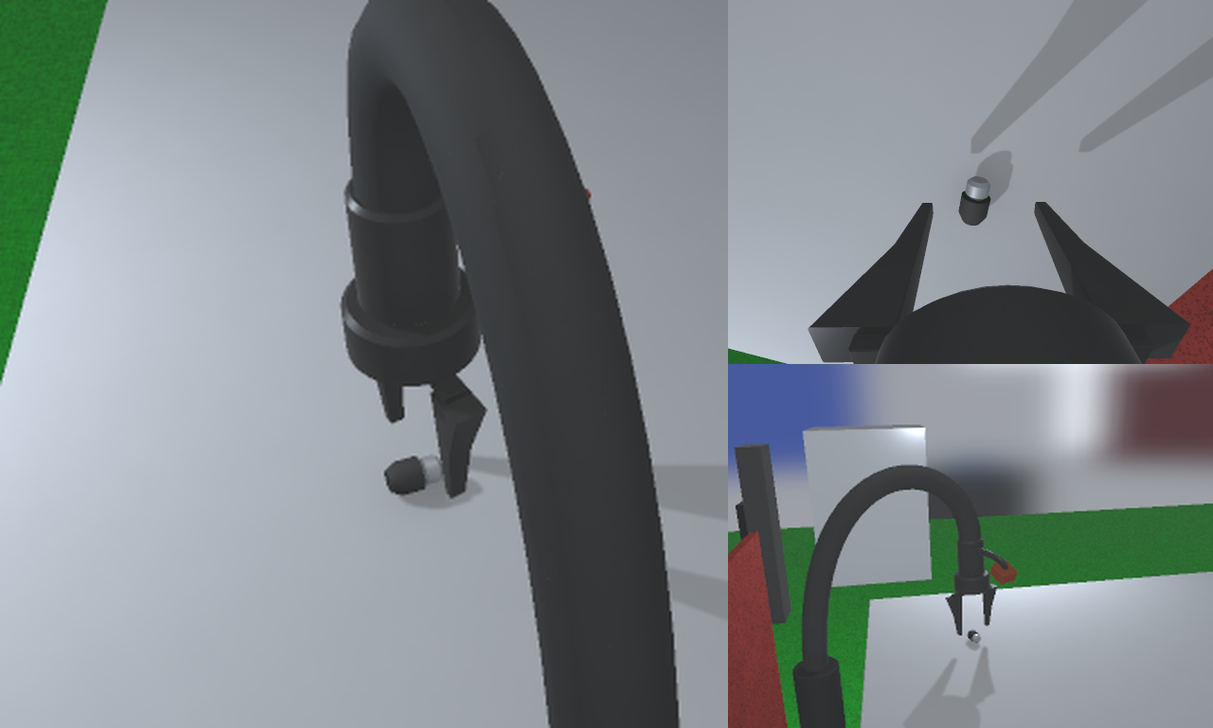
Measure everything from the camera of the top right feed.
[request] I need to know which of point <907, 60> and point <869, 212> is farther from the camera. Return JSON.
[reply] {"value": "point <869, 212>"}
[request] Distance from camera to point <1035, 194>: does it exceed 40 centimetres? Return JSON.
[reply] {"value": false}
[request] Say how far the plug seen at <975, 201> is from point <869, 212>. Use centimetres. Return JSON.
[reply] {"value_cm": 9.3}
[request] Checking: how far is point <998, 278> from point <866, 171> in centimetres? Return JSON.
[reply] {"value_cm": 15.5}
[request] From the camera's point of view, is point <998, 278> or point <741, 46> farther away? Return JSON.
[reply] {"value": "point <998, 278>"}
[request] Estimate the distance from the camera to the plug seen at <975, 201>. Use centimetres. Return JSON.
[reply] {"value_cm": 18.0}
